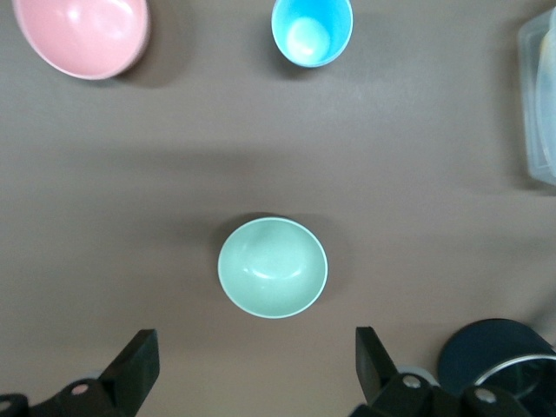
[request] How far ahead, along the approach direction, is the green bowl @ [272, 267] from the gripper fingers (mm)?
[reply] Around 297 mm.
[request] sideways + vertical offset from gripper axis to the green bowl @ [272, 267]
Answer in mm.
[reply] 3 mm to the right; 54 mm down.
